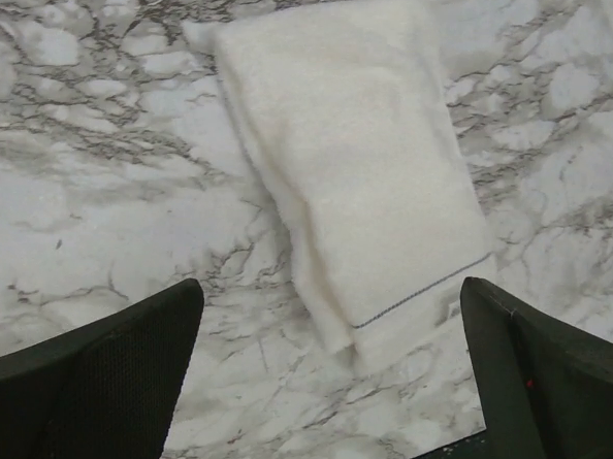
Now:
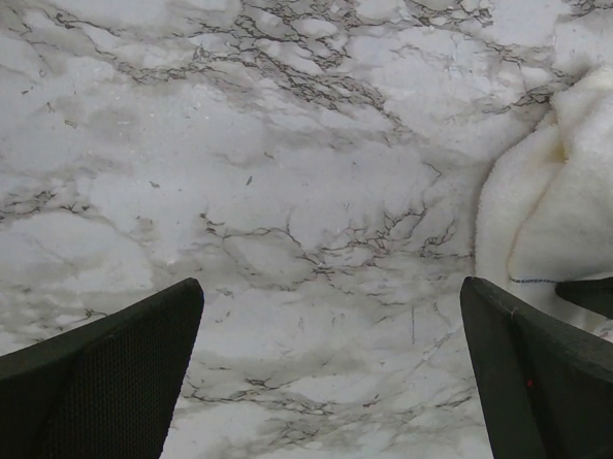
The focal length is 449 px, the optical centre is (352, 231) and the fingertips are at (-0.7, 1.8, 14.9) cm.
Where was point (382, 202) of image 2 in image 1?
[206, 244]
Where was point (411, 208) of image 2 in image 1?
[237, 245]
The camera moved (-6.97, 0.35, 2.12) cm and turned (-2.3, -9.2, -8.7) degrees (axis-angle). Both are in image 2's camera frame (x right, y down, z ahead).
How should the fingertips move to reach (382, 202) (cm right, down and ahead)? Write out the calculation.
Match in image 1: (206, 244)
Lens distortion: small
Without the rotation = (206, 244) rotated by (2.3, 9.2, 8.7) degrees = (283, 210)
Parallax in x = 283 - 382 = -99 px
Pixels from centre = 283 - 352 = -69 px
Depth = (focal length * move right - pixels from centre * move ahead) / parallax = (449 * (-6.97) - (-69) * 2.12) / (-99) = (-3129.53 - (-146.28)) / (-99) = -2983.25 / (-99) = 30.1 cm
Right of the camera = (x - centre x) * depth / focal length = (382 - 352) * 30.1 / 449 = 2.0 cm
Down from the camera = (y - centre y) * depth / focal length = (202 - 231) * 30.1 / 449 = -1.9 cm
Offset = (right, down, depth) - fingertips = (2.0, -1.9, 30.1) - (-0.7, 1.8, 14.9) = (2.7, -3.7, 15.2) cm
If I closed now, would that point be between the fingertips? no
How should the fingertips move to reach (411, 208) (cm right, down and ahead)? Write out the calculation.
Match in image 1: (237, 245)
Lens distortion: small
Without the rotation = (237, 245) rotated by (2.3, 9.2, 8.7) degrees = (312, 215)
Parallax in x = 312 - 411 = -99 px
Pixels from centre = 312 - 352 = -40 px
Depth = (focal length * move right - pixels from centre * move ahead) / parallax = (449 * (-6.97) - (-40) * 2.12) / (-99) = (-3129.53 - (-84.8)) / (-99) = -3044.73 / (-99) = 30.8 cm
Right of the camera = (x - centre x) * depth / focal length = (411 - 352) * 30.8 / 449 = 4.0 cm
Down from the camera = (y - centre y) * depth / focal length = (208 - 231) * 30.8 / 449 = -1.6 cm
Offset = (right, down, depth) - fingertips = (4.0, -1.6, 30.8) - (-0.7, 1.8, 14.9) = (4.7, -3.4, 15.9) cm
If I closed now, would that point be between the fingertips? no
